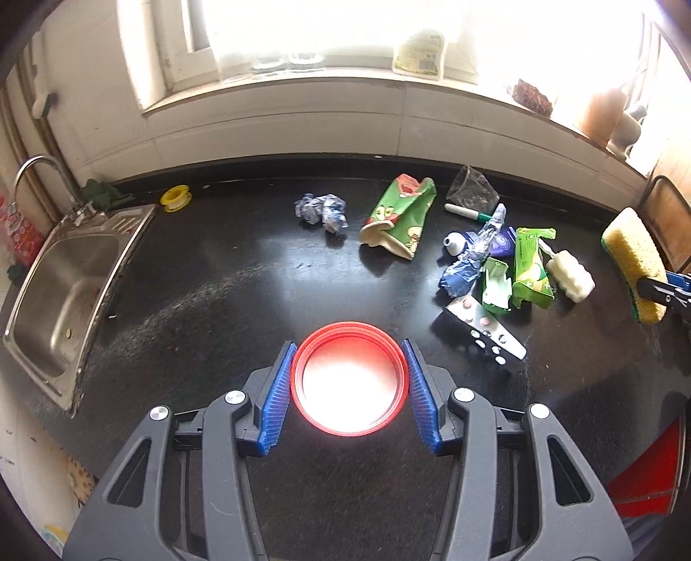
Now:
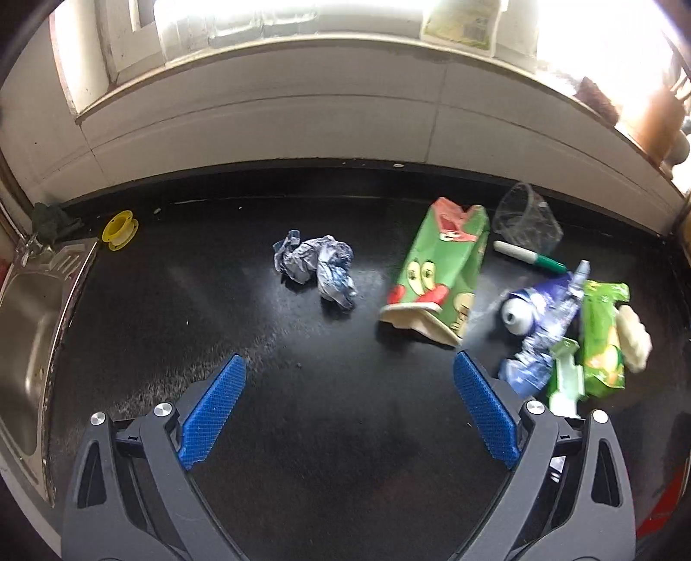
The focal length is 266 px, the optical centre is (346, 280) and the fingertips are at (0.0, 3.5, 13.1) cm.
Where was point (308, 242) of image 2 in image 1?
[317, 198]
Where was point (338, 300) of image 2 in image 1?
[335, 228]
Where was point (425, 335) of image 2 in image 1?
[389, 250]
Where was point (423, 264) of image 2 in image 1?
[387, 208]
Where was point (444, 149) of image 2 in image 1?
[409, 144]
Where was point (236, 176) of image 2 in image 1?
[268, 163]
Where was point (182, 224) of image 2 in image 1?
[227, 195]
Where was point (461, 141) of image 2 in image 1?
[421, 139]
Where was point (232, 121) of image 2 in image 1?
[266, 127]
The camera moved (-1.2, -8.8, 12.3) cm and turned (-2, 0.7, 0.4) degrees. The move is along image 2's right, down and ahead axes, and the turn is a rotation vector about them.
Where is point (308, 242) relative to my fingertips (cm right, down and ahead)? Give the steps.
In image 1: (317, 198)
Lens distortion: too large to triangulate
Depth by eye ≈ 21.2 cm
Right of the camera = (x - centre x) * depth / focal length = (308 - 346) * 21.2 / 266 = -3.0 cm
Down from the camera = (y - centre y) * depth / focal length = (242 - 280) * 21.2 / 266 = -3.0 cm
Offset = (right, down, depth) - fingertips = (-3.0, -3.0, 21.2) - (0.0, 3.5, 13.1) = (-3.0, -6.5, 8.1) cm
Between the fingers? no
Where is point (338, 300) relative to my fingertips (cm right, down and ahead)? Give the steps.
In image 1: (335, 228)
Lens distortion: small
With the camera's turn undone = (335, 228) rotated by (2, -0.7, -0.4) degrees = (331, 218)
Shift in y = 218 - 300 = -82 px
Pixels from centre = 218 - 280 = -62 px
Depth = (focal length * move down - pixels from centre * move ahead) / shift = (266 * (-8.8) - (-62) * 12.3) / (-82) = (-2340.8 - (-762.6)) / (-82) = -1578.2 / (-82) = 19.2 cm
Right of the camera = (x - centre x) * depth / focal length = (338 - 346) * 19.2 / 266 = -0.6 cm
Down from the camera = (y - centre y) * depth / focal length = (300 - 280) * 19.2 / 266 = 1.4 cm
Offset = (right, down, depth) - fingertips = (-0.6, 1.4, 19.2) - (0.0, 3.5, 13.1) = (-0.6, -2.1, 6.1) cm
Between the fingers? no
